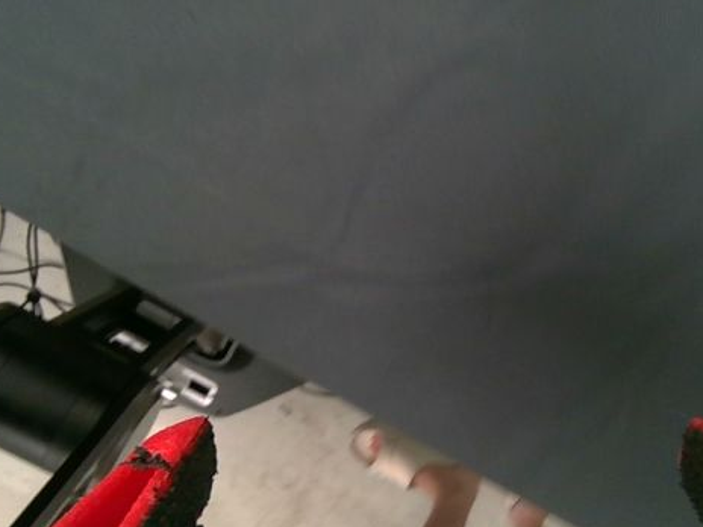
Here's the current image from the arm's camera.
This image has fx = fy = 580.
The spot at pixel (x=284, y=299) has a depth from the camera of 11.4 inches.
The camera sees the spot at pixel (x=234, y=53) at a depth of 9.4 inches.
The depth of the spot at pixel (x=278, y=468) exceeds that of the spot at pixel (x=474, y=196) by 58.4 inches.
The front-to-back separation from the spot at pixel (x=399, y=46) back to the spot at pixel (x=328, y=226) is 1.7 inches.
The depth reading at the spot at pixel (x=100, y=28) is 9.6 inches.
